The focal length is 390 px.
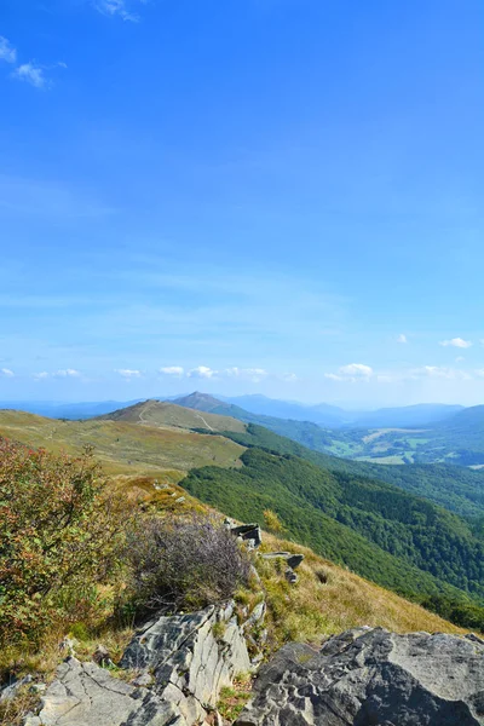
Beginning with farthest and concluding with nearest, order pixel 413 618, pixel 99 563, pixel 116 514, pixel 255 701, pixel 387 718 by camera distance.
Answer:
pixel 413 618 > pixel 116 514 > pixel 99 563 > pixel 255 701 > pixel 387 718

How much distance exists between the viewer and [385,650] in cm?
798

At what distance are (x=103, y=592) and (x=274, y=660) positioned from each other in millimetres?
5443

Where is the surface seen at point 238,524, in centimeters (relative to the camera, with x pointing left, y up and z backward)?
(20, -1081, -2612)

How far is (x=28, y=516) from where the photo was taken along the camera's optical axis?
9102 millimetres

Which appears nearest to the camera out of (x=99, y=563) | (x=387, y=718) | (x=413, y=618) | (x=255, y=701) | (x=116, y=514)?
(x=387, y=718)

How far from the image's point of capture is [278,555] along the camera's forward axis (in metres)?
18.9

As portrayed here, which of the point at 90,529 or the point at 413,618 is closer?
the point at 90,529

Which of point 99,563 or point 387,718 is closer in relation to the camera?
point 387,718

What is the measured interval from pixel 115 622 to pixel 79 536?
3.53 metres

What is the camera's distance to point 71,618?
9.33 m

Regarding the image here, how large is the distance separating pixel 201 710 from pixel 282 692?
168cm

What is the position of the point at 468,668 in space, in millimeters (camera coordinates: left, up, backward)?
(-4019, -5412, -6918)

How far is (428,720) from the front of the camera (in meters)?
6.00

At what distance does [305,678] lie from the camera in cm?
805

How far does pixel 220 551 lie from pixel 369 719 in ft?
20.0

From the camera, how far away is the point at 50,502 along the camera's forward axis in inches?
371

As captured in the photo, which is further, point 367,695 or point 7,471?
point 7,471

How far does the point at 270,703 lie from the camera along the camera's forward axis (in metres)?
7.28

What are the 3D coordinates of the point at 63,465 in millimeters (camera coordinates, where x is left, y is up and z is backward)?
(5052, -2894, -11055)

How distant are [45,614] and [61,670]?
4.89ft

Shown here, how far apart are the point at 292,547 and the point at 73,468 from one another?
1855 cm

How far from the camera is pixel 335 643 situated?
32.4 feet
